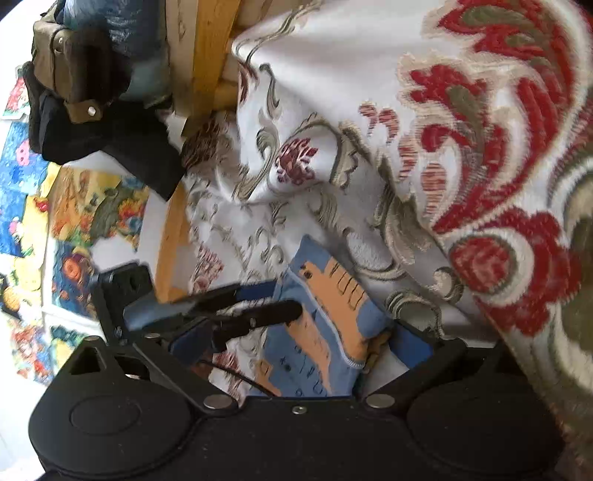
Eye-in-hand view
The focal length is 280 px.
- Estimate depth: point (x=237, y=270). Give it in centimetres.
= 51.3
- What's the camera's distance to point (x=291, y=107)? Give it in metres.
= 0.161
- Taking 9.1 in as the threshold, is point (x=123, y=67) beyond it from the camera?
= Yes
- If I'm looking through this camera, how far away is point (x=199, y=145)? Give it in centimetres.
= 59.3
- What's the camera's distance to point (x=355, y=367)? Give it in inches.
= 5.7
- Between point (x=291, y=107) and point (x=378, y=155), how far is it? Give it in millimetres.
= 117
